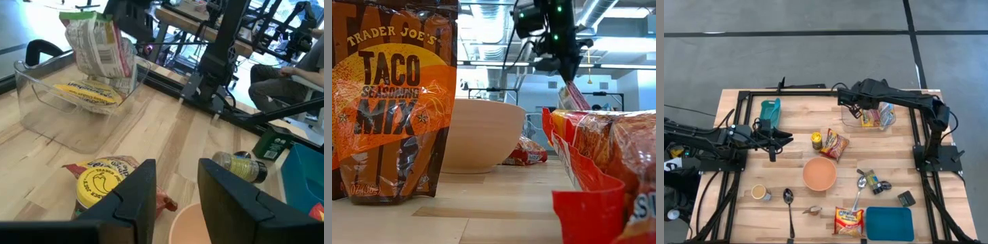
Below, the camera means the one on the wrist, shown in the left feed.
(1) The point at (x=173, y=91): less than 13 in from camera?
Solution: No
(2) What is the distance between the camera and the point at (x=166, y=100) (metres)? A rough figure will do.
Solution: 0.69 m
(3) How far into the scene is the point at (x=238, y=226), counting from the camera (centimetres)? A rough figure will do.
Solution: 7 cm
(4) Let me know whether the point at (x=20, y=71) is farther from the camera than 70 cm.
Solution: No
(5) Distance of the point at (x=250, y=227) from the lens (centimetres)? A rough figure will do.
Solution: 6 cm
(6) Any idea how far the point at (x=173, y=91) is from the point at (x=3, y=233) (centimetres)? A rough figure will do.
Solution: 69 cm
